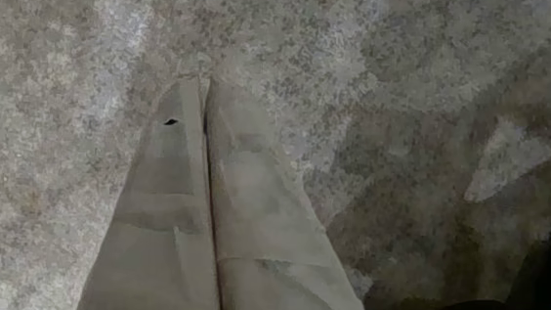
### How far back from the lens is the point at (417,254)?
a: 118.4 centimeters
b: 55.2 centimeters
b

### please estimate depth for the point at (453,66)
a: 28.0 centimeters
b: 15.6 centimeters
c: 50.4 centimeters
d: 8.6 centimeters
c

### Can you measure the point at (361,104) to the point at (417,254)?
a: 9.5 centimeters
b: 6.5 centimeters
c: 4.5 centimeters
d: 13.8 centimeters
d

